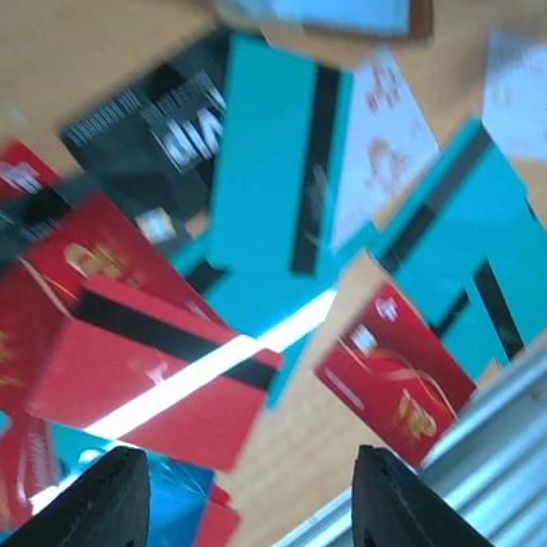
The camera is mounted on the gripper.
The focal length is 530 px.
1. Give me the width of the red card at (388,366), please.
5.3 cm.
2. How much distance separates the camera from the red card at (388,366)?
24.5 cm.
